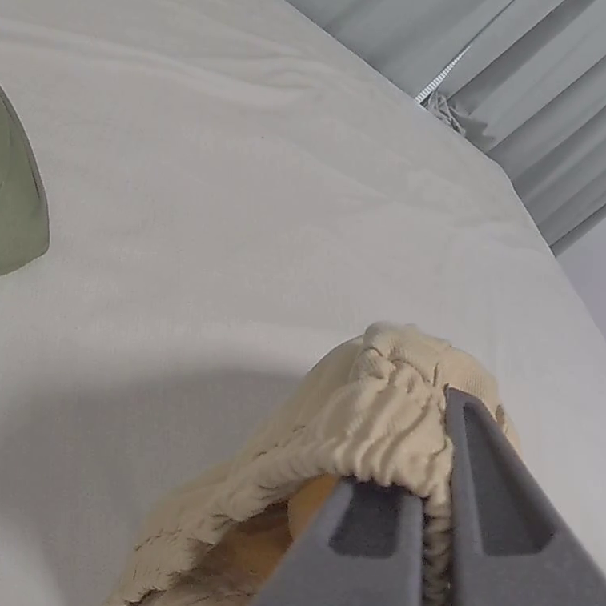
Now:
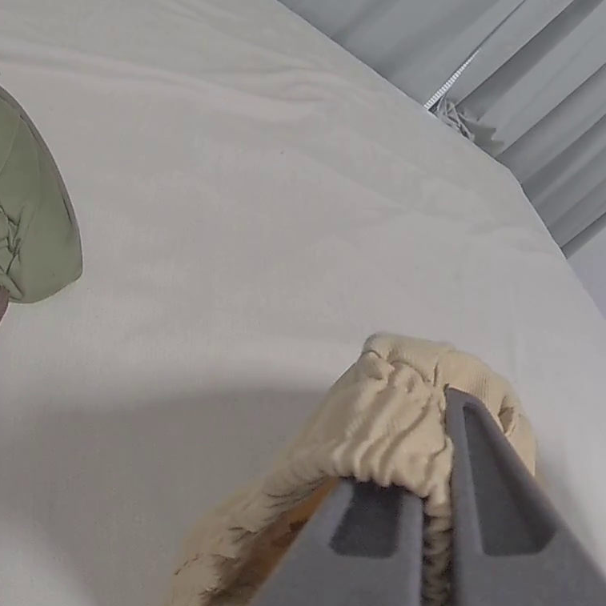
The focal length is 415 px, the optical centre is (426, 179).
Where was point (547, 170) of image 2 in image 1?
[539, 166]
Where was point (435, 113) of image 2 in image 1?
[426, 106]
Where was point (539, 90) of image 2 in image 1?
[531, 85]
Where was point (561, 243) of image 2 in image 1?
[550, 240]
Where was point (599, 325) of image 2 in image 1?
[586, 323]
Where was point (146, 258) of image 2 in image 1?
[116, 236]
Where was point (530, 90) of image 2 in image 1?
[522, 85]
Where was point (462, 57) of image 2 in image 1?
[454, 50]
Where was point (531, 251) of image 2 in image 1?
[518, 247]
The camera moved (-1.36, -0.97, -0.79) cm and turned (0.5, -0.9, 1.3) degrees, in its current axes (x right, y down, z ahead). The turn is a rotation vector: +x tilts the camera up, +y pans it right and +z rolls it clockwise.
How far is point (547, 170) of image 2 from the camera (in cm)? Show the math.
In image 1: (539, 166)
Lens distortion: small
Corrected for the turn = (539, 166) rotated by (-0.5, 0.9, -1.3) degrees = (546, 167)
Shift in y = 167 − 170 = -3 px, too small to triangulate
Estimated depth ≈ 184.1 cm
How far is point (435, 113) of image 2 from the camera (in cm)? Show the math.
In image 1: (426, 106)
Lens distortion: small
Corrected for the turn = (426, 106) rotated by (-0.5, 0.9, -1.3) degrees = (431, 110)
Shift in x = 431 − 435 = -4 px, too small to triangulate
Estimated depth ≈ 146.9 cm
